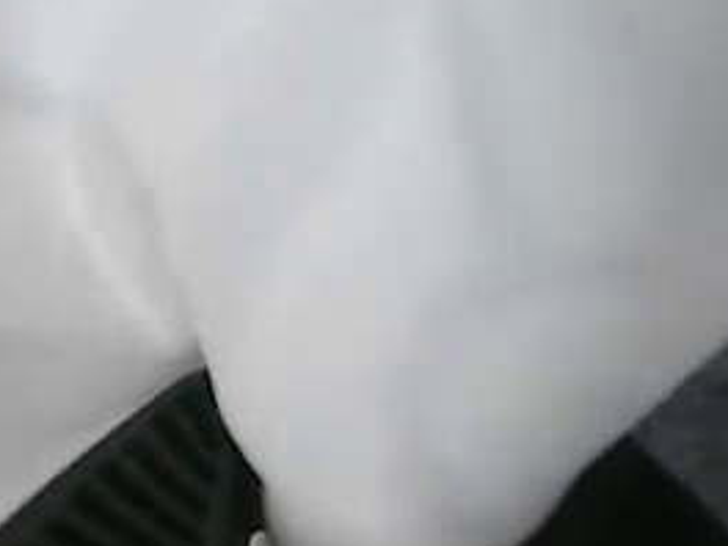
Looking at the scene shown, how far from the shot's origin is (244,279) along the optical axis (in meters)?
0.145

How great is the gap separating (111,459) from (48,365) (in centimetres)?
3.0

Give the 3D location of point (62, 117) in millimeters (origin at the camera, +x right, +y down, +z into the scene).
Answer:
(-34, -18, 141)

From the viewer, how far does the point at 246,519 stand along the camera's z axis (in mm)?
127

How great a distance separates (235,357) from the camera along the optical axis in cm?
14.4

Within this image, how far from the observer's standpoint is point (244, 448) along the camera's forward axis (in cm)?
13.5

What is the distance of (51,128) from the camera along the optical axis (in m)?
0.141

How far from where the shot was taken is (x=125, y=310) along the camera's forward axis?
0.487 ft

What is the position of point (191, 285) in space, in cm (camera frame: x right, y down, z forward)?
(-2.0, 0.1, 14.7)

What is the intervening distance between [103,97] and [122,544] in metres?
0.051

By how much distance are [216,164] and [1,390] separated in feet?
0.123

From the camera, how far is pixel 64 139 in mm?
141

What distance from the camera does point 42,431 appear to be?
154mm

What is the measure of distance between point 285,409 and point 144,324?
0.023m

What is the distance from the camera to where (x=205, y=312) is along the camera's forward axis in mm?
147

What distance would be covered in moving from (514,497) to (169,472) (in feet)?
0.111

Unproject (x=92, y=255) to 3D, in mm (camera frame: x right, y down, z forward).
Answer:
(-31, -2, 146)
